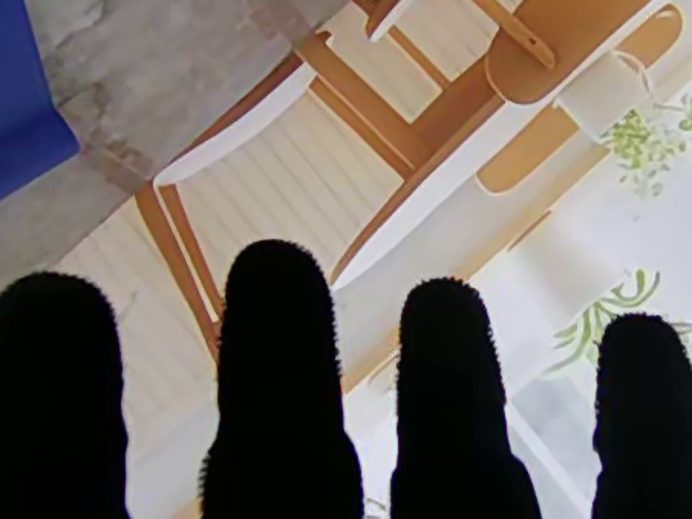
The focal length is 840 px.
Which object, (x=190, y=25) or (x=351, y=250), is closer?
(x=190, y=25)

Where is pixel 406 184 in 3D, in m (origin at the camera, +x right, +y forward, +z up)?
(0.037, 0.494, 0.044)

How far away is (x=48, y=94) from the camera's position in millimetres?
329

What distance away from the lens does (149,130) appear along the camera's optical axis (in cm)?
47.3

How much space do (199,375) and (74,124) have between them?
0.183 meters

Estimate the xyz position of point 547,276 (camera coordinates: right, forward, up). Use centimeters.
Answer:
(11.3, 45.5, -0.9)

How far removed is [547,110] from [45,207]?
271 millimetres

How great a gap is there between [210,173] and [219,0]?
0.170m

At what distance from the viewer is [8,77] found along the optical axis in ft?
1.011

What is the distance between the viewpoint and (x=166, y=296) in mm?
538

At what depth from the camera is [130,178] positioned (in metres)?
0.521

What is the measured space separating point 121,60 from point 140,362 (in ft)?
0.727

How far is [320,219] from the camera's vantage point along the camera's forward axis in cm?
51.5

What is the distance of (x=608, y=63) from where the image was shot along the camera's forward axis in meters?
0.449

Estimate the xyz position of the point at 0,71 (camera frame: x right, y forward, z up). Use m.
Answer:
(-0.112, 0.303, 0.063)

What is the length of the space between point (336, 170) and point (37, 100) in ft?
0.701

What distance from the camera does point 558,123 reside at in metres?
0.457

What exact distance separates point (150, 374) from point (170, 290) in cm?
5.2

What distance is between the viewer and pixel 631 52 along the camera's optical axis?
444mm
